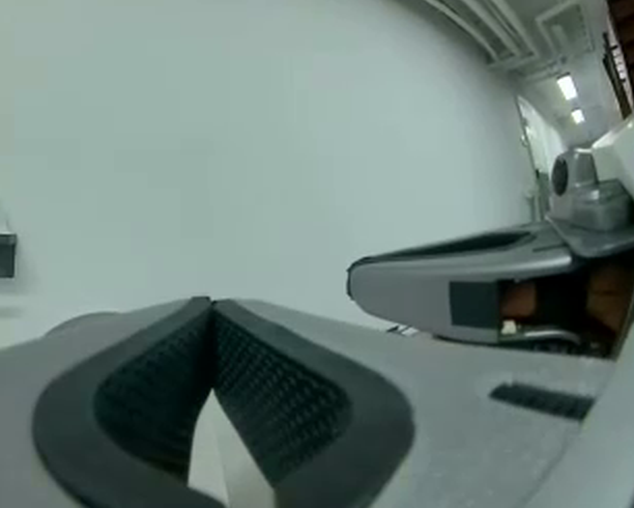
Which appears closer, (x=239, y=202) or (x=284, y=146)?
(x=239, y=202)

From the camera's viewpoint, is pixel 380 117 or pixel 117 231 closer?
pixel 117 231

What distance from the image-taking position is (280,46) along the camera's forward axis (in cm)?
101.2

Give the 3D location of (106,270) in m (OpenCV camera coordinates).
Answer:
(-0.481, 0.067, 0.645)

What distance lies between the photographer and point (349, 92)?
126.7 cm

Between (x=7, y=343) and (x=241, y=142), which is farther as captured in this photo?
(x=241, y=142)

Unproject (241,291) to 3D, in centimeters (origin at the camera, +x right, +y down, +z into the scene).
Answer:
(-20.8, 11.1, 90.0)

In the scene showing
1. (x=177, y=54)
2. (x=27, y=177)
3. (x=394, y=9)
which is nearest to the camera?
(x=27, y=177)

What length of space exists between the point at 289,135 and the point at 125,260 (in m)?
0.67

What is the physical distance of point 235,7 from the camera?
2.862 feet

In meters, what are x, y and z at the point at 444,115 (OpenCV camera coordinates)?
(0.856, -0.821, 1.920)

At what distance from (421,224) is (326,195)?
2.125ft

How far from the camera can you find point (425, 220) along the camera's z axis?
1608 millimetres

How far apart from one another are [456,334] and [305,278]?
3.091 feet

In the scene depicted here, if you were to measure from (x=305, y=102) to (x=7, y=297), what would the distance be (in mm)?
1114

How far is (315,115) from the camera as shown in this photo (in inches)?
43.98

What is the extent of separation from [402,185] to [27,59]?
1.53 meters

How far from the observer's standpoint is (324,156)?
1138 mm

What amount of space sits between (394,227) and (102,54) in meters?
1.29

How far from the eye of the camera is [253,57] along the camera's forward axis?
92.7 cm

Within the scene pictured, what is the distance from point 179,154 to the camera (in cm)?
75.8

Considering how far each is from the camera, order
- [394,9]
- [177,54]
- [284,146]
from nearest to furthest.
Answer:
[177,54] < [284,146] < [394,9]

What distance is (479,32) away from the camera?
7.947 ft
